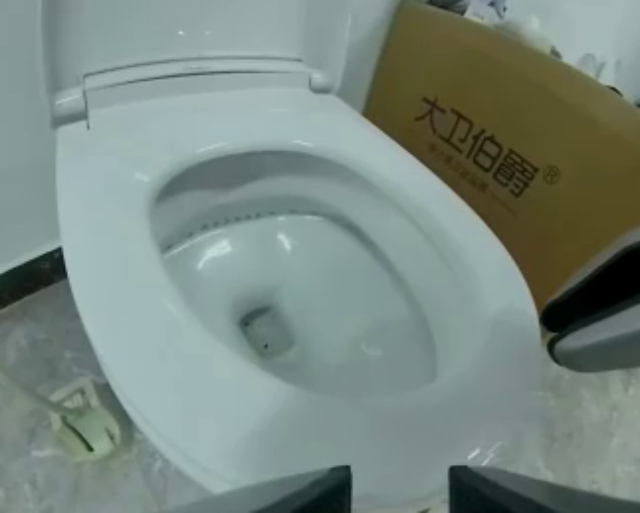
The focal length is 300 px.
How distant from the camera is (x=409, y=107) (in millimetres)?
759

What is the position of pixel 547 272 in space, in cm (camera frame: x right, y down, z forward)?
(48.0, 1.7, 52.0)

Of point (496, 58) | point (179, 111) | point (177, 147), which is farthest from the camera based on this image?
point (496, 58)

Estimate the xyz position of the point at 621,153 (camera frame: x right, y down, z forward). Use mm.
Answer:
(497, -213, 352)

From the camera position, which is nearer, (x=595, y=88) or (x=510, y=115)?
(x=595, y=88)

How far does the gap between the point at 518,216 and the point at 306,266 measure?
46.3cm

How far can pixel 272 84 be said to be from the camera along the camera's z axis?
42.9cm

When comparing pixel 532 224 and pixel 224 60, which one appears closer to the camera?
pixel 224 60

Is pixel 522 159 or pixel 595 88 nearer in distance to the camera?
pixel 595 88

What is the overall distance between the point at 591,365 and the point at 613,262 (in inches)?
2.92

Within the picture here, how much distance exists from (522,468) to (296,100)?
2.906ft

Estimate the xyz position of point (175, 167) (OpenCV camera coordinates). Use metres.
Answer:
(-0.144, -0.089, 0.300)

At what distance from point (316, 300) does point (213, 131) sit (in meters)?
0.278

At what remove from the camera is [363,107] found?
0.915 m

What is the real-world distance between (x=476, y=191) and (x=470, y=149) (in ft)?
0.323

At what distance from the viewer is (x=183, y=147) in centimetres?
31.8

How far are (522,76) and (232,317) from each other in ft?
2.290

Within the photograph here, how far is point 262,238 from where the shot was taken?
46.6cm

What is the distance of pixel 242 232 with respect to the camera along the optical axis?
0.451m

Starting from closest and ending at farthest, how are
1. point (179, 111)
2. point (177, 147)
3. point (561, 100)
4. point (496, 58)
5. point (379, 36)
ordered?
point (177, 147), point (179, 111), point (561, 100), point (496, 58), point (379, 36)

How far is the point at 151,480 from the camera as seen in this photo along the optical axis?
1.328ft

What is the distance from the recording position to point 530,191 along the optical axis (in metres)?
0.523

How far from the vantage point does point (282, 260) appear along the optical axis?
0.481m
